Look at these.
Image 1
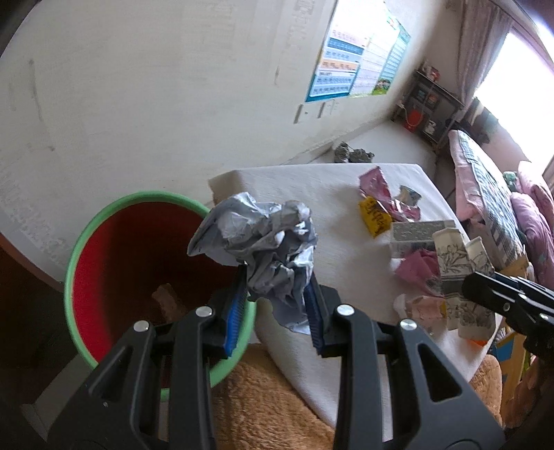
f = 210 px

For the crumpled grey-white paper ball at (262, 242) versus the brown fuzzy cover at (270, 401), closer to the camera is the crumpled grey-white paper ball.
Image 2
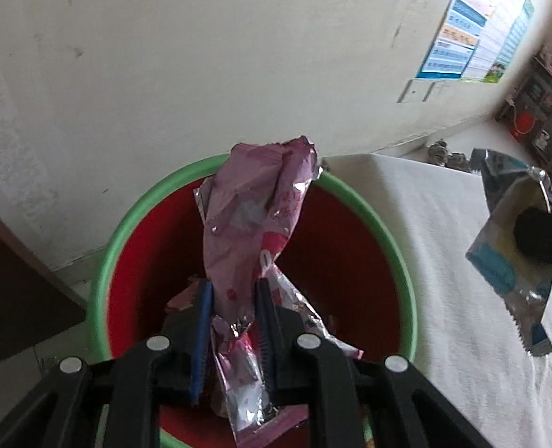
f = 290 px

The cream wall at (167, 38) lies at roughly 11 inches from the camera.
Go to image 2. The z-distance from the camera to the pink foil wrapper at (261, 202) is 5 inches.
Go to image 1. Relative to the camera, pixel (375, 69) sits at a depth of 36 inches.
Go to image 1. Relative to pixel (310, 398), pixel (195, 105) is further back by 10 inches.
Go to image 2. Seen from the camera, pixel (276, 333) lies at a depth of 3 inches.
